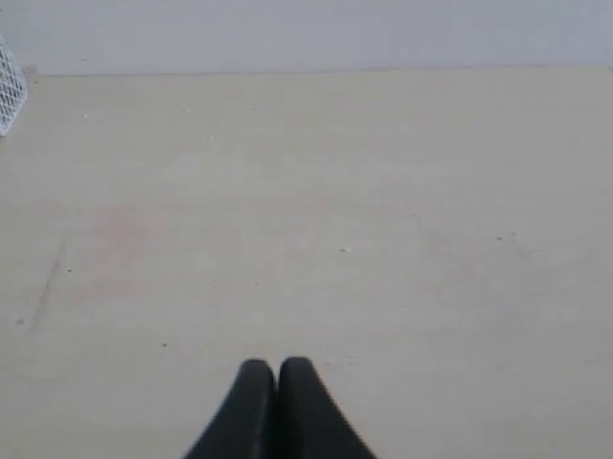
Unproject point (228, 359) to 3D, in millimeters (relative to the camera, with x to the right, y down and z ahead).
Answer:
(-43, 71, 350)

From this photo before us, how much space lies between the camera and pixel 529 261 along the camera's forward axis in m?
0.42

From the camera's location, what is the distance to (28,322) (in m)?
0.37

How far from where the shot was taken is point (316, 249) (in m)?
0.43

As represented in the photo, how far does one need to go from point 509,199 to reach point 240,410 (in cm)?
42.1

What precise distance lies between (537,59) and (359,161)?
269 mm

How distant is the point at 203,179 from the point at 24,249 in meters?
0.14

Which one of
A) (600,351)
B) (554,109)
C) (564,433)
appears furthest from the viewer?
(554,109)

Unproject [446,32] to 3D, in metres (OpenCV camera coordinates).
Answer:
(0.139, -0.196, 0.653)

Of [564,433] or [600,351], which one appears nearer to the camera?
[564,433]

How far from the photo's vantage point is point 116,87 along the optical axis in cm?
64.5

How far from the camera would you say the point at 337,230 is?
0.45m

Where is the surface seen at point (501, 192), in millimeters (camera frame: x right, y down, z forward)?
(144, -27, 488)

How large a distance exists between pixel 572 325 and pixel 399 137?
9.37 inches

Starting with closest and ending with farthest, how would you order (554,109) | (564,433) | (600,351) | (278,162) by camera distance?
(564,433) < (600,351) < (278,162) < (554,109)

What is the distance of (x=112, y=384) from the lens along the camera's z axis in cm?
33.6

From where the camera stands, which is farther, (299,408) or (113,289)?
(113,289)

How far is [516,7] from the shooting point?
64.0 centimetres

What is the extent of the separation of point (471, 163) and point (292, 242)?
17.7 centimetres

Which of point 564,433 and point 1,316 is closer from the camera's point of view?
point 564,433

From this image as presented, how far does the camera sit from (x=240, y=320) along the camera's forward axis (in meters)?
0.38

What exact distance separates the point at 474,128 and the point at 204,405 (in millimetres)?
362

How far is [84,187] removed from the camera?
0.49 m
